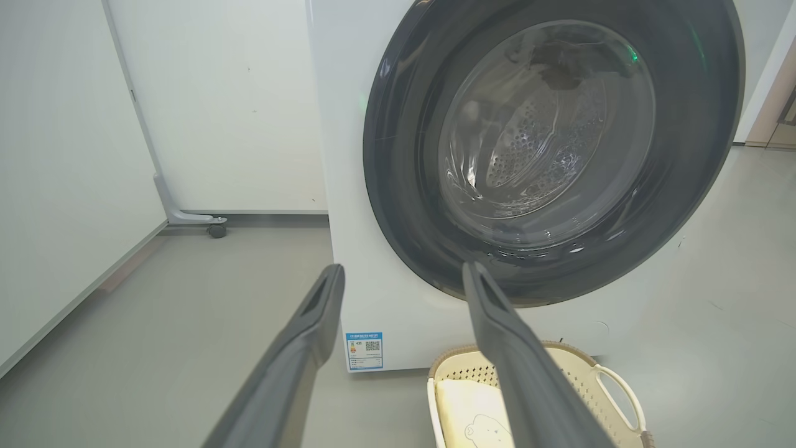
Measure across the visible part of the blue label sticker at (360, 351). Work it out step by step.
True size: about 6.6 cm
Edges: (347, 352), (382, 351)
Size in the image = sqrt((382 - 347)^2 + (352 - 351)^2) = 35 px
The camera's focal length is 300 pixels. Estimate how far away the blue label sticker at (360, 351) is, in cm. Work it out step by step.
Distance = focal length * true size / size in the image = 300 * 6.6 / 35 = 56.6 cm
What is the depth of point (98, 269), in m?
0.772
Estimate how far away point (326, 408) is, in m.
0.556
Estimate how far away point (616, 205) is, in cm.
43.7
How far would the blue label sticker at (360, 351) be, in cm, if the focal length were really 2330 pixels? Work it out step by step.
Distance = focal length * true size / size in the image = 2330 * 6.6 / 35 = 439.4 cm
